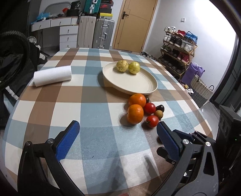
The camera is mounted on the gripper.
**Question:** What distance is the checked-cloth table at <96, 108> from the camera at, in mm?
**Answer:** 207 mm

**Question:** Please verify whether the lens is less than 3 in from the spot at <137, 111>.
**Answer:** no

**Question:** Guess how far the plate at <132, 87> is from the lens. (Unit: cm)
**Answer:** 29.8 cm

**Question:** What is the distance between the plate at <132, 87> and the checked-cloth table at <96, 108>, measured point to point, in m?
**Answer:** 0.144 m

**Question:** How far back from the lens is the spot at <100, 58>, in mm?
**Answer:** 429 mm

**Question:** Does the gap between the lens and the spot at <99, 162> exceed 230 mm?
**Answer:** no

